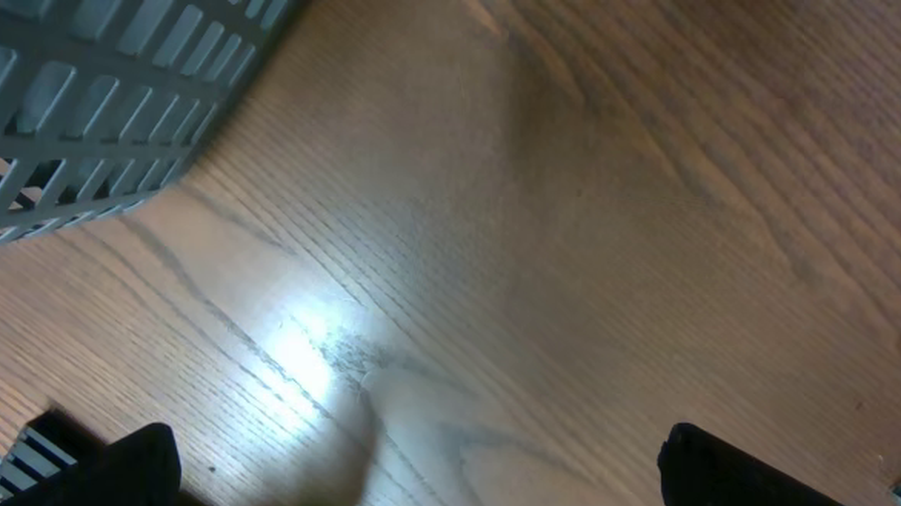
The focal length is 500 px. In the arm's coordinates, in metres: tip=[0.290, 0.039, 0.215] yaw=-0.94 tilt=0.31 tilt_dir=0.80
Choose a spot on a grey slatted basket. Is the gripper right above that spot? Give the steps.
Grey slatted basket: pixel (80, 91)
Going straight down, the gripper lands at: (431, 277)
Offset right in the image ~ -0.116 m
Offset up in the image ~ 0.084 m
Image right, in the arm's axes = (cos(yaw), sin(yaw)) = (cos(-0.94), sin(-0.94)) = (0.590, -0.808)
Image up, in the arm's axes = (-sin(yaw), cos(yaw)) = (0.808, 0.590)
Move = offset right * image right + offset up * image up = -0.116 * (0.590, -0.808) + 0.084 * (0.808, 0.590) = (-0.001, 0.143) m
Goal = tip + move = (0.290, 0.039) + (-0.001, 0.143) = (0.289, 0.182) m
Length of the move = sqrt((-0.001)**2 + 0.143**2) = 0.143 m
Lined up (within 0.02 m)? 0.143 >= 0.02, so no
